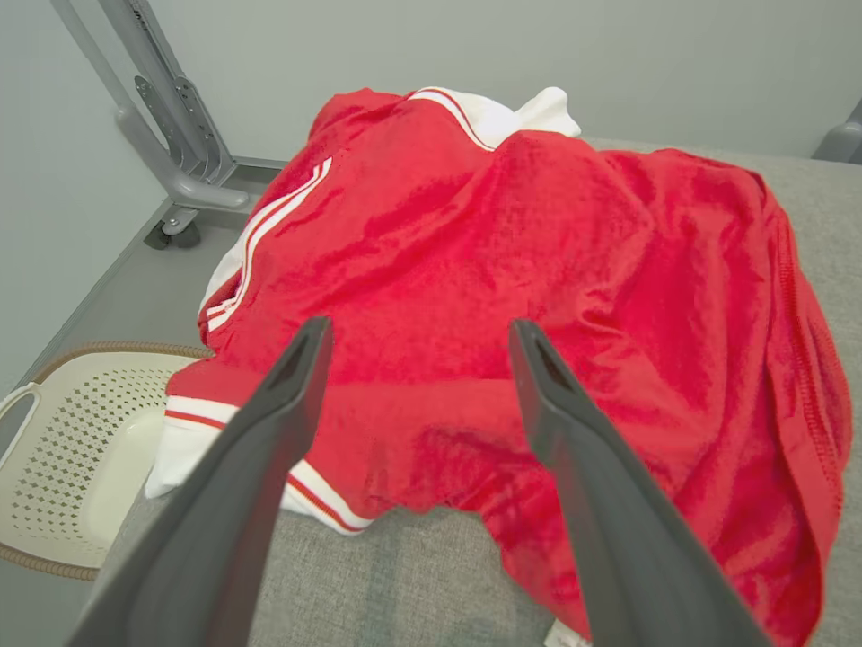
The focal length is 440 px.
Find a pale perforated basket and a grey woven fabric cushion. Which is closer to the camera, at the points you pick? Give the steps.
Pale perforated basket: pixel (53, 497), depth ~ 47.7 cm
Grey woven fabric cushion: pixel (404, 585), depth ~ 17.6 cm
Comparison: 17.6 < 47.7
Closer to the camera: grey woven fabric cushion
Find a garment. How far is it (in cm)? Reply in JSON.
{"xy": [448, 221], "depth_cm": 26.8}
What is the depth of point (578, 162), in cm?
24.9
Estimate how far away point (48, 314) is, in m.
0.63
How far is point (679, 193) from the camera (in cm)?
24.3
